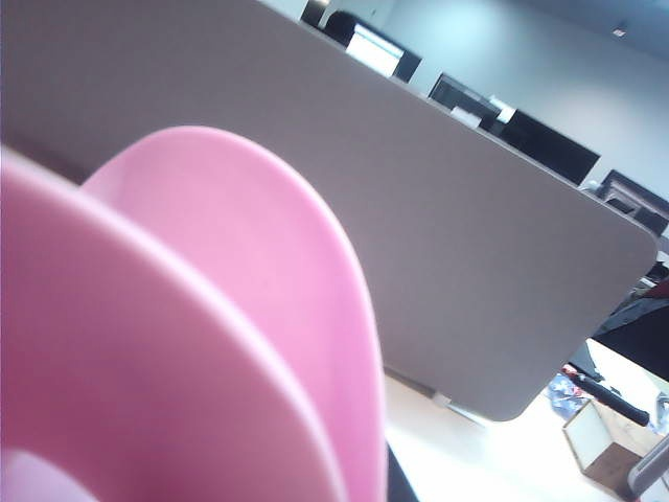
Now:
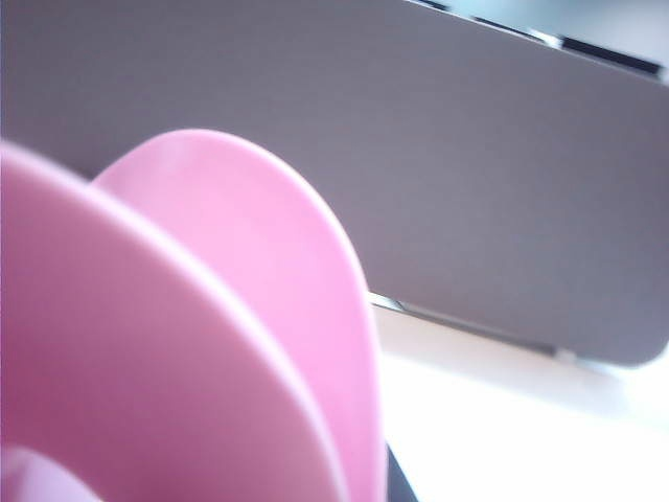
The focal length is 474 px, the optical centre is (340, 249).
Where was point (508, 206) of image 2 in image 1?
[418, 259]
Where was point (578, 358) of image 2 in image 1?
[452, 403]
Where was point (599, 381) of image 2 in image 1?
[466, 428]
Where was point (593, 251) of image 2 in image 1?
[480, 313]
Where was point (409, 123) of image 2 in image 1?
[348, 169]
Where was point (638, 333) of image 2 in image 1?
[505, 391]
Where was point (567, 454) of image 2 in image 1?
[418, 482]
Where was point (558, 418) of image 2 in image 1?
[421, 452]
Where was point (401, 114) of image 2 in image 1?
[344, 159]
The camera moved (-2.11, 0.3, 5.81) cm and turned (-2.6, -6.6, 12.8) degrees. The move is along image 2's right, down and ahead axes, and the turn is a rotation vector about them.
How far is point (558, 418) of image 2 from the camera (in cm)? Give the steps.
Match in image 1: (421, 452)
Lens distortion: small
Without the rotation = (421, 452) rotated by (2.6, 6.6, -12.8) degrees = (518, 404)
Shift in x = 518 - 558 = -40 px
Pixels from centre = 518 - 340 = 178 px
Depth = (focal length * move right - pixels from centre * move ahead) / shift = (474 * (-2.11) - 178 * 5.81) / (-40) = (-1000.14 - 1034.18) / (-40) = -2034.32 / (-40) = 50.9 cm
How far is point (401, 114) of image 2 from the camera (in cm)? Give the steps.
Match in image 1: (344, 159)
Lens distortion: small
Without the rotation = (344, 159) rotated by (2.6, 6.6, -12.8) degrees = (376, 131)
Shift in x = 376 - 401 = -25 px
Pixels from centre = 376 - 340 = 36 px
Depth = (focal length * move right - pixels from centre * move ahead) / shift = (474 * (-2.11) - 36 * 5.81) / (-25) = (-1000.14 - 209.16) / (-25) = -1209.3 / (-25) = 48.4 cm
